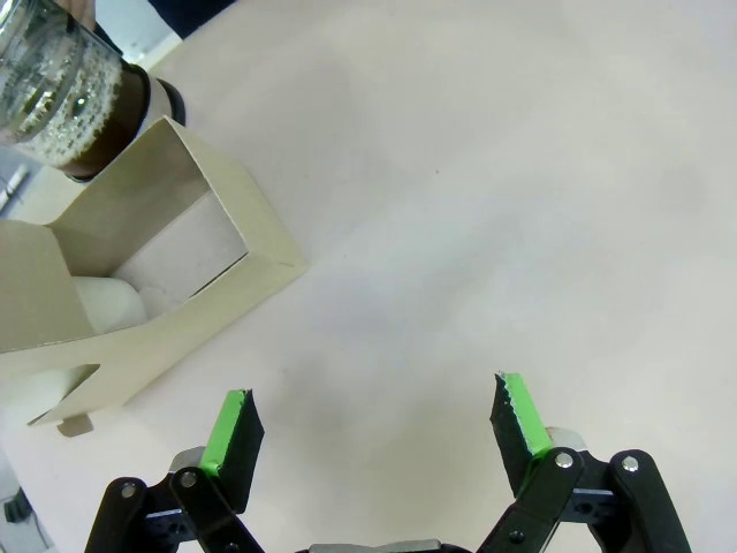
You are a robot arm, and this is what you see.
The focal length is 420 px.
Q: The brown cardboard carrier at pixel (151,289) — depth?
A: 26.2 cm
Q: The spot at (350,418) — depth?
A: 23.9 cm
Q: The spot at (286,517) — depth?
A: 23.9 cm
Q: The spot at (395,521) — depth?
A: 23.0 cm
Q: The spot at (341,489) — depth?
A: 23.6 cm
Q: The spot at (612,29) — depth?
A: 23.2 cm
